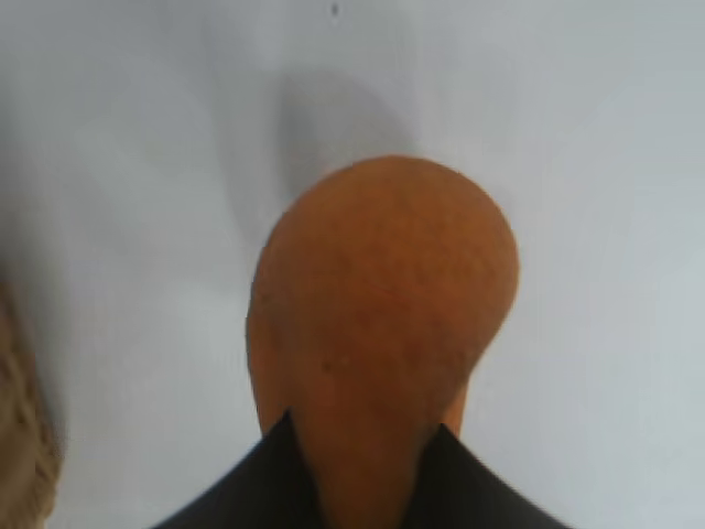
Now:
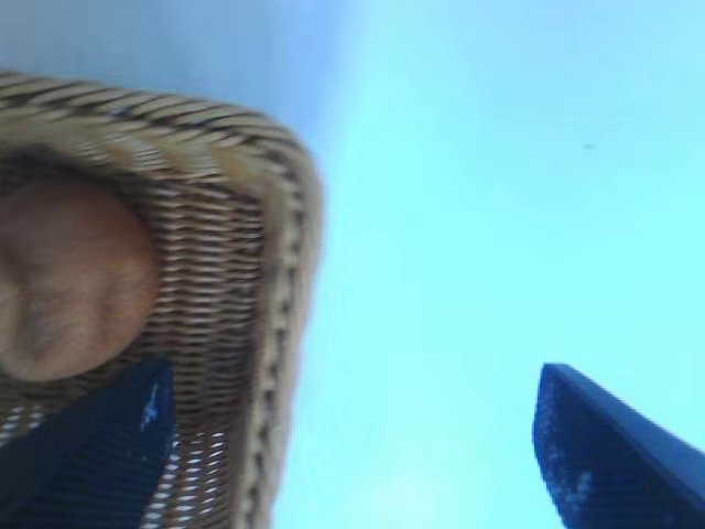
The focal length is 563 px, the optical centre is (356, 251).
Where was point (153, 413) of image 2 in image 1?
on the gripper
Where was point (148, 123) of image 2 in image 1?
out of view
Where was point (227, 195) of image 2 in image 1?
out of view
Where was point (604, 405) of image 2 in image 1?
on the gripper
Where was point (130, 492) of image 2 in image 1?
on the gripper
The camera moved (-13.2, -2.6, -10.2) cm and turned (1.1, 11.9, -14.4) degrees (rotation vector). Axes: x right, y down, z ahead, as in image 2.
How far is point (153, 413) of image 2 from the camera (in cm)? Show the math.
Match in image 1: it moves with the camera, so can't triangulate
Estimated depth ≈ 10.9 cm
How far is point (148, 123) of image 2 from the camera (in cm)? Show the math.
Match in image 1: out of view, so can't triangulate
Estimated depth ≈ 19.3 cm
